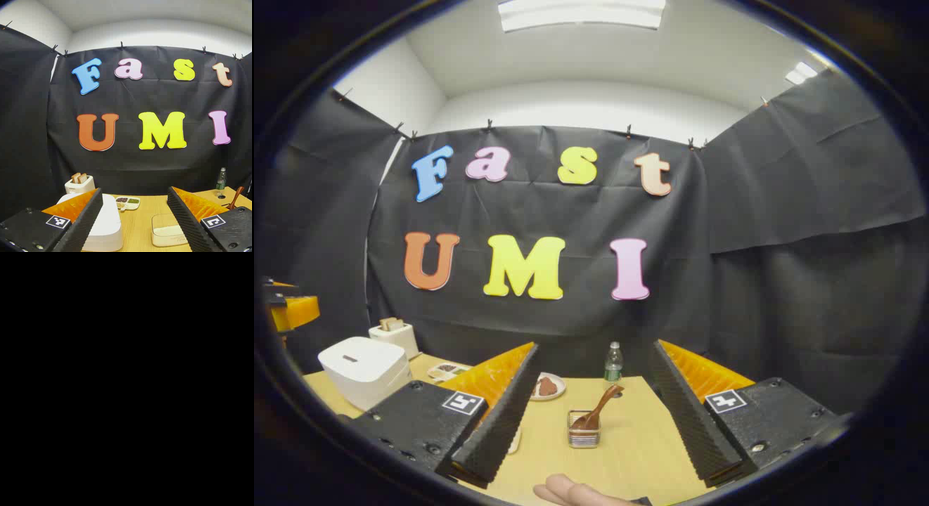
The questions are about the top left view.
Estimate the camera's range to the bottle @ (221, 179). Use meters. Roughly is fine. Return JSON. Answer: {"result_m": 0.56}
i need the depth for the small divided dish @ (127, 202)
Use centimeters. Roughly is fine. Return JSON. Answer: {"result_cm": 64}
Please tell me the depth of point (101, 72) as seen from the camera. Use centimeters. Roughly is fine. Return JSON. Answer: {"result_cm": 95}
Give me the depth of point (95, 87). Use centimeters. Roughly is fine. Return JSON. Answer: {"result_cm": 95}
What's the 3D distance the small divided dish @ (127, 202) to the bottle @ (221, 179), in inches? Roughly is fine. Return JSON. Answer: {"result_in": 22}
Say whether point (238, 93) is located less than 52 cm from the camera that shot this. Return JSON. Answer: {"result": false}
